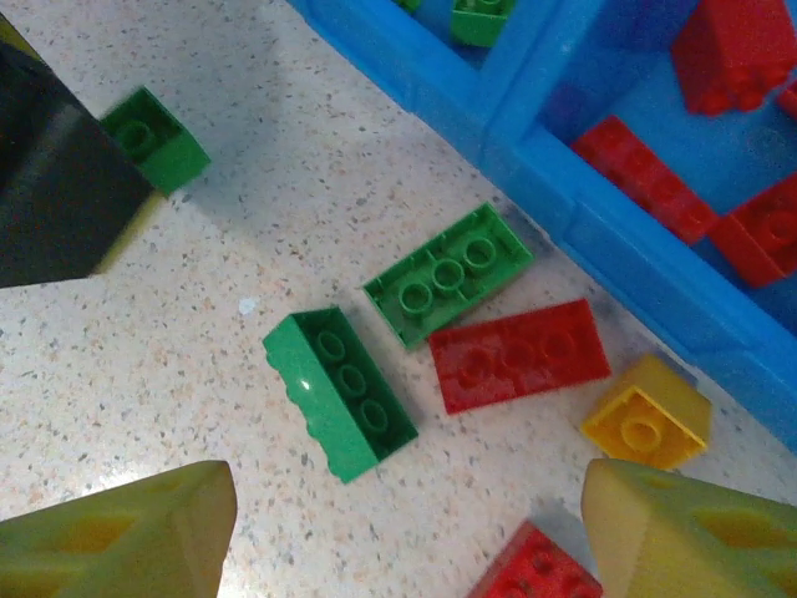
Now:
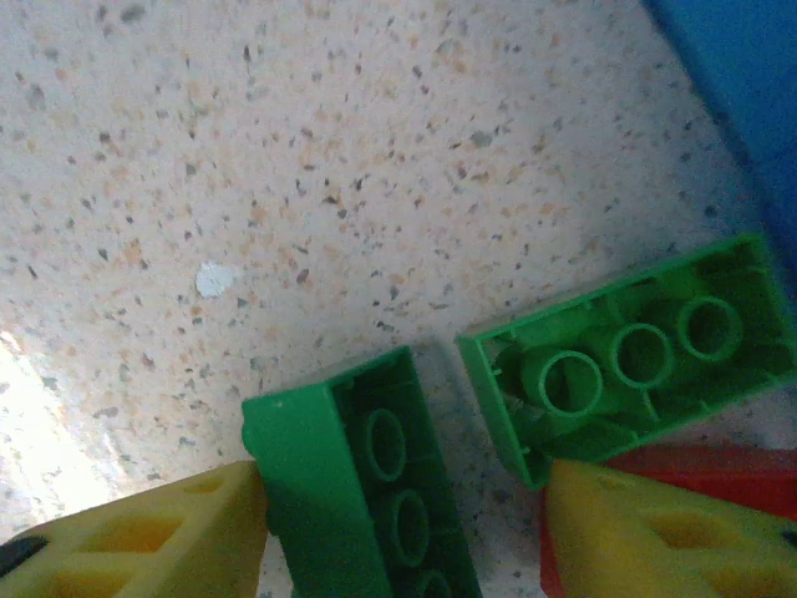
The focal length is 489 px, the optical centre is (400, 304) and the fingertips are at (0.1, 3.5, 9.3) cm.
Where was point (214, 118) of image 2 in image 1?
[231, 232]
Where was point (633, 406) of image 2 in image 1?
[451, 297]
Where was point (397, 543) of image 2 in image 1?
[345, 385]
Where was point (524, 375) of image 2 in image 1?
[394, 301]
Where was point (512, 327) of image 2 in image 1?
[378, 277]
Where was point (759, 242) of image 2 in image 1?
[487, 204]
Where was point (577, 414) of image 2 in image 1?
[418, 308]
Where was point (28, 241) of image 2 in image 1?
[160, 311]
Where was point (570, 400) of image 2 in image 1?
[416, 303]
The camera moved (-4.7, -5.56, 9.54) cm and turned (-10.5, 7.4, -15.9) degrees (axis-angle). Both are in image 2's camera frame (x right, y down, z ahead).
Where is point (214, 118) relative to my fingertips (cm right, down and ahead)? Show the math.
In image 1: (231, 232)
Lens distortion: small
Corrected for the turn = (231, 232) rotated by (10.5, -7.4, 15.9) degrees = (188, 72)
Disparity in y = 72 - 118 = -46 px
Pixels from centre = 72 - 304 = -232 px
Depth = (focal length * move down - pixels from centre * move ahead) / disparity = (489 * (-5.56) - (-232) * 9.54) / (-46) = (-2718.84 - (-2213.28)) / (-46) = -505.56 / (-46) = 11.0 cm
Right of the camera = (x - centre x) * depth / focal length = (214 - 400) * 11.0 / 489 = -4.2 cm
Down from the camera = (y - centre y) * depth / focal length = (118 - 304) * 11.0 / 489 = -4.2 cm
From the fingertips = (right, down, depth) - fingertips = (-4.2, -4.2, 11.0) - (0.1, 3.5, 9.3) = (-4.3, -7.7, 1.7) cm
Would the fingertips close on that exact spot? no
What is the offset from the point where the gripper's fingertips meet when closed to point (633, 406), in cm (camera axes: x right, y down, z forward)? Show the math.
In image 1: (451, 297)
Lens distortion: small
Corrected for the turn = (451, 297) rotated by (10.5, -7.4, 15.9) degrees = (401, 213)
Disparity in x = 401 - 633 = -232 px
Pixels from centre = 401 - 400 = 1 px
Depth = (focal length * move right - pixels from centre * move ahead) / disparity = (489 * (-4.7) - 1 * 9.54) / (-232) = (-2298.3 - 9.54) / (-232) = -2307.84 / (-232) = 9.9 cm
Right of the camera = (x - centre x) * depth / focal length = (633 - 400) * 9.9 / 489 = 4.7 cm
Down from the camera = (y - centre y) * depth / focal length = (406 - 304) * 9.9 / 489 = 2.1 cm
From the fingertips = (right, down, depth) - fingertips = (4.7, 2.1, 9.9) - (0.1, 3.5, 9.3) = (4.6, -1.4, 0.6) cm
Would the fingertips close on that exact spot? maybe
